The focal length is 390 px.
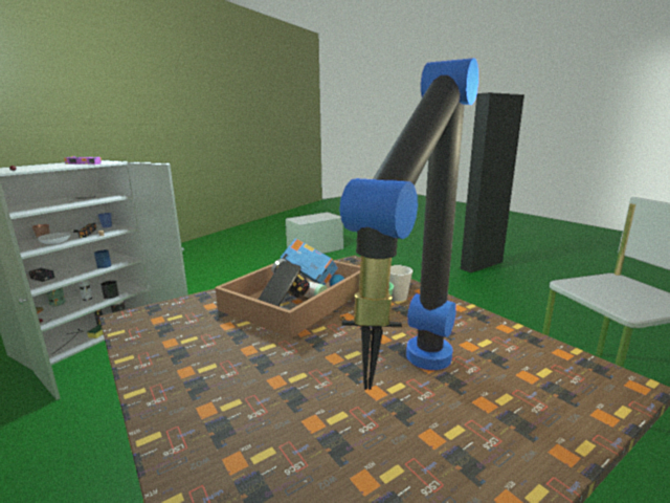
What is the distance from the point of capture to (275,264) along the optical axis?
4.036 feet

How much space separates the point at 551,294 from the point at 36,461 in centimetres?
227.6

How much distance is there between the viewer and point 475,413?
2.488 ft

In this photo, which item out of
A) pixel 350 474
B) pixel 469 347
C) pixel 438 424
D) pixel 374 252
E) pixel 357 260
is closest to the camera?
pixel 374 252

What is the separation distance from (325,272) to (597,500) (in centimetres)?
117.3

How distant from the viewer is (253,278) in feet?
4.23

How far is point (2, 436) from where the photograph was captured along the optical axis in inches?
62.18

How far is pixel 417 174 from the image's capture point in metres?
0.60

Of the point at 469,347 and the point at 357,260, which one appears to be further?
the point at 357,260

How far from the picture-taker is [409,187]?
0.55 metres

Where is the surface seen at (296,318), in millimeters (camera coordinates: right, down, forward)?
(-102, 178, 1038)

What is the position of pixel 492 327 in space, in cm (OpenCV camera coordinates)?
(43.7, 21.1, 107.7)

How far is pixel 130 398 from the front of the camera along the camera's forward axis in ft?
2.66

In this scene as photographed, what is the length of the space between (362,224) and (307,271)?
0.73 m

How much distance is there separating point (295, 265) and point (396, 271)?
33.8 cm

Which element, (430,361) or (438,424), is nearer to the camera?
(438,424)

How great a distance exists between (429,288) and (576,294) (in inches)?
48.48

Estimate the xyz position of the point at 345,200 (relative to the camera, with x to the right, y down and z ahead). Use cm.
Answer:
(1.6, -7.3, 56.0)

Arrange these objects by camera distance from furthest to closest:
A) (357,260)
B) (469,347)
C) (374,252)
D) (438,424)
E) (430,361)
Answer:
1. (357,260)
2. (469,347)
3. (430,361)
4. (438,424)
5. (374,252)

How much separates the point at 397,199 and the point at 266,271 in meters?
0.89

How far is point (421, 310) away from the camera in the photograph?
0.88 metres

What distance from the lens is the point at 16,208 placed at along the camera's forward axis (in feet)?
6.58
